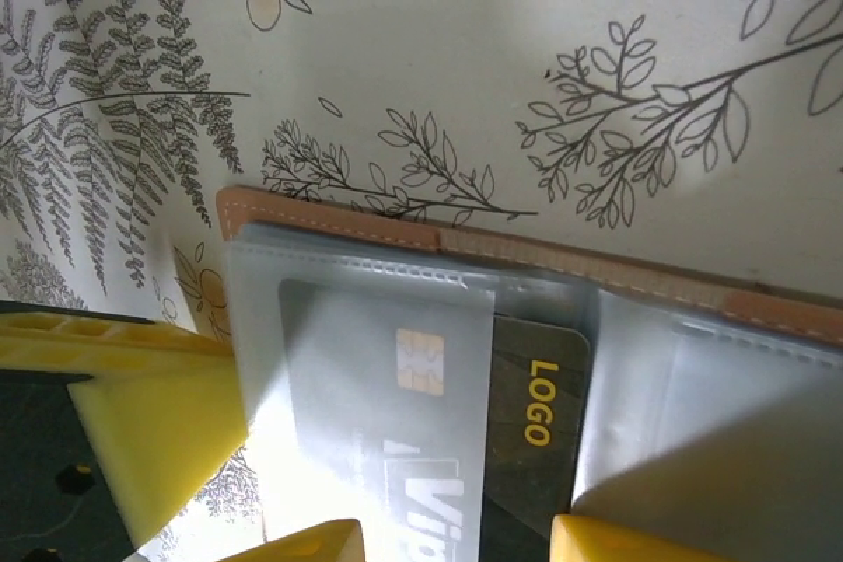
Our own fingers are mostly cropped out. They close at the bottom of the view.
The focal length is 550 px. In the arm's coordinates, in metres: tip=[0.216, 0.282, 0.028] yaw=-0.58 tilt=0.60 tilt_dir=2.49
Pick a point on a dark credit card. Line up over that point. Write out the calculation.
Dark credit card: pixel (539, 360)
Spot straight below the gripper: (486, 513)
Offset right in the picture ≈ 0.008 m
Offset up in the picture ≈ 0.033 m
Picture right, in the arm's axes = (cos(yaw), sin(yaw)) = (cos(-0.58), sin(-0.58)) = (0.836, -0.548)
Picture up, in the arm's axes = (-sin(yaw), cos(yaw)) = (0.548, 0.836)
Move = offset right · picture right + offset up · picture up = 0.008 · (0.836, -0.548) + 0.033 · (0.548, 0.836) = (0.025, 0.023) m
New position = tip + move = (0.216, 0.282) + (0.025, 0.023) = (0.241, 0.305) m
Length of the move = √(0.025² + 0.023²) = 0.034 m
Lined up before moving (within 0.02 m)? 0.034 ≥ 0.02, so no
